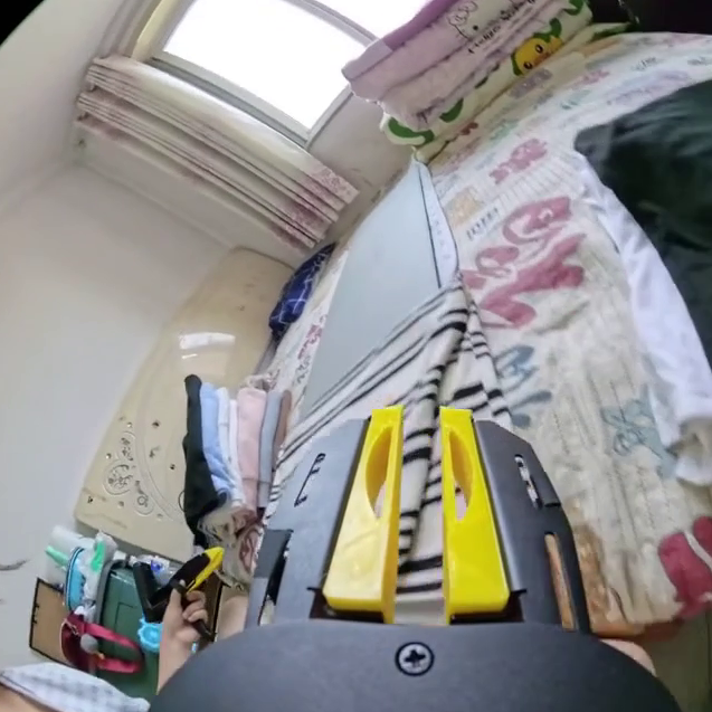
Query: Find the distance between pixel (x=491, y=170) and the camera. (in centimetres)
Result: That's 78.0 cm.
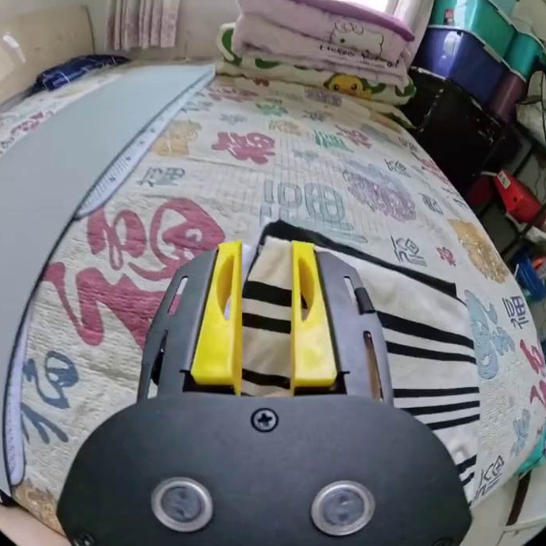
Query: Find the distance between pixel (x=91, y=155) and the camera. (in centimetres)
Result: That's 38.7 cm.
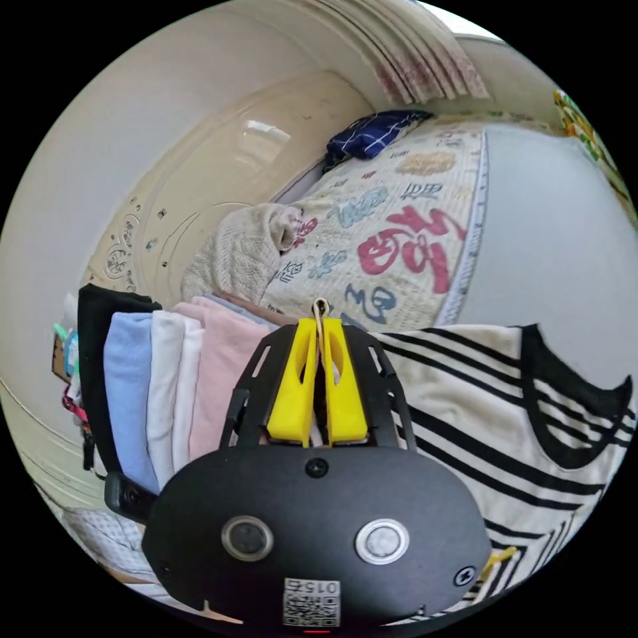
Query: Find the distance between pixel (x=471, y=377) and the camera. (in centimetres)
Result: That's 10.4 cm.
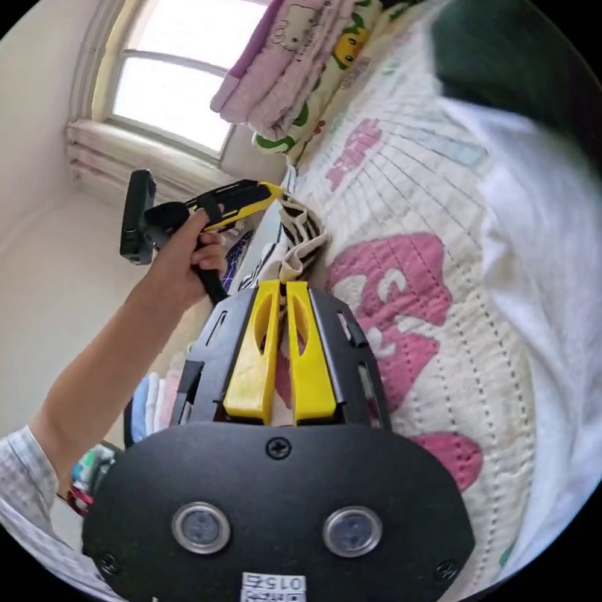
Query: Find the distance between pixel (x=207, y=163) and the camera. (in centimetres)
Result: That's 190.0 cm.
